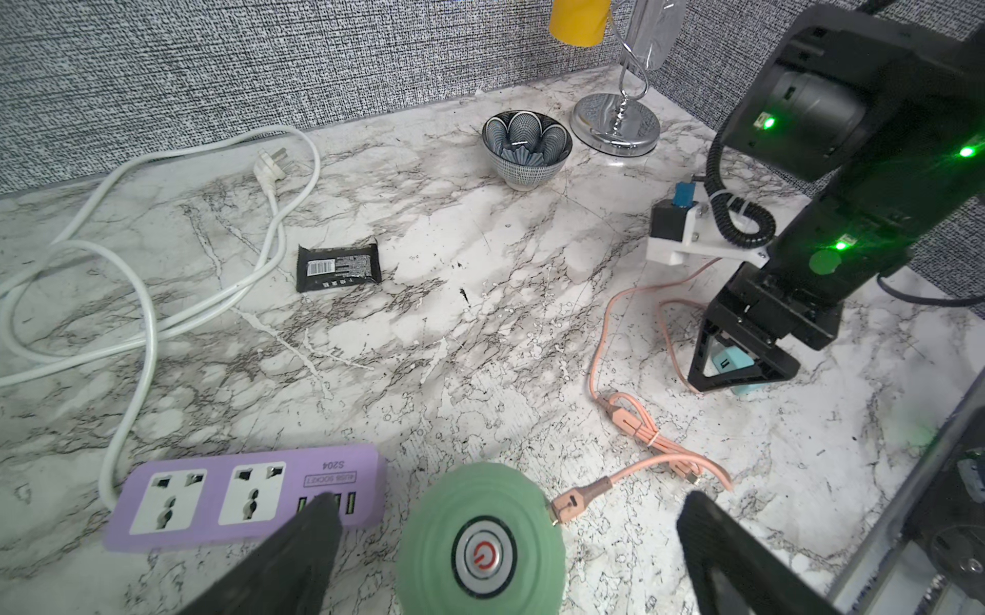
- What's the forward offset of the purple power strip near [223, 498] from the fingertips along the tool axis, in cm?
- 8.3 cm
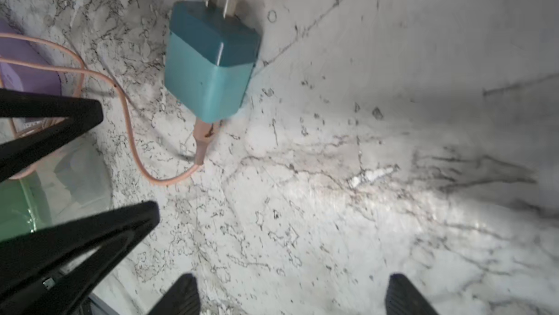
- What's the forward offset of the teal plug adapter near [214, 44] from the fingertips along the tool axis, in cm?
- 7.5 cm
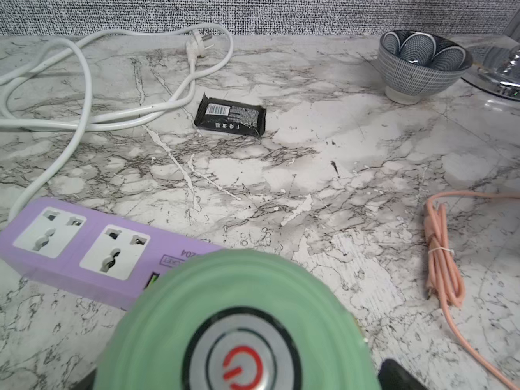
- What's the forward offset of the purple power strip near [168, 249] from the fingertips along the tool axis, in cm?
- 8.3 cm
